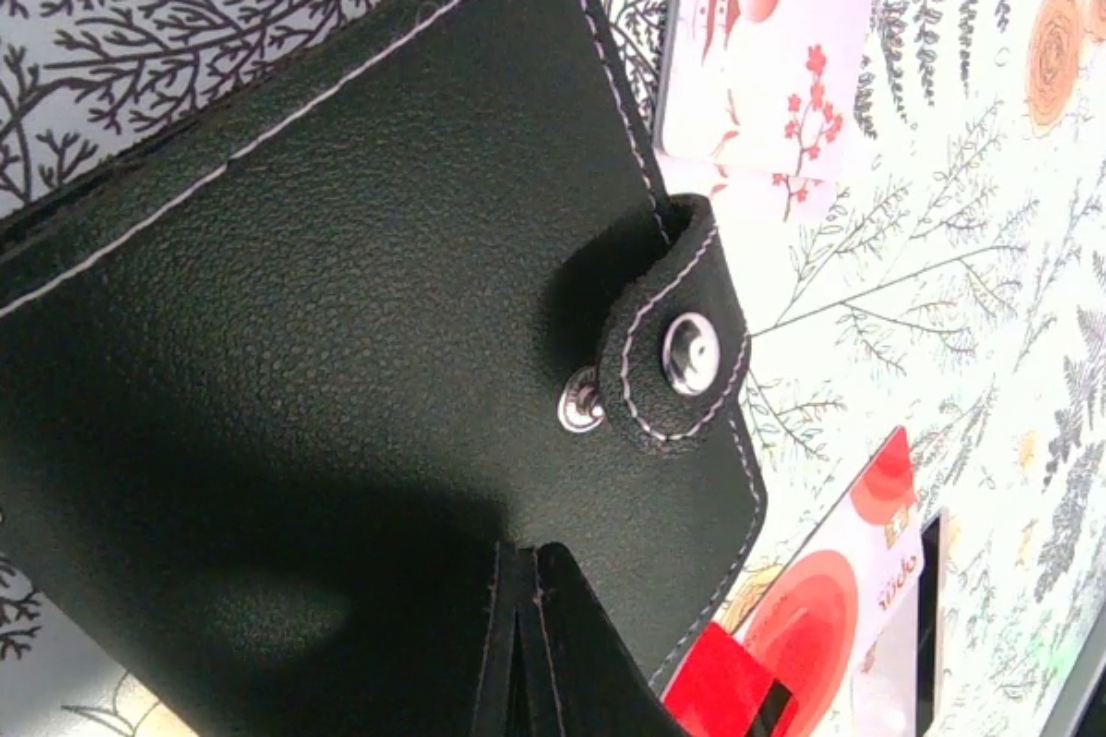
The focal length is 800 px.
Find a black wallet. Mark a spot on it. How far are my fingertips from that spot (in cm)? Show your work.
Where the fingertips would meet: at (519, 584), depth ~ 9.5 cm
Black wallet: at (335, 361), depth ~ 7.6 cm
Ahead = object depth - fingertip depth = 7.6 - 9.5 = -1.9 cm
Right of the fingertips ~ -1.8 cm
Down from the fingertips ~ -2.8 cm
Straight-line distance = sqrt(ahead**2 + right**2 + down**2) = sqrt((-1.9)**2 + (-1.8)**2 + (-2.8)**2) = 3.8 cm
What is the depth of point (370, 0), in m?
0.088
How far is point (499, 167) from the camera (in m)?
0.084
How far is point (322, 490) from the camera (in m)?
0.078
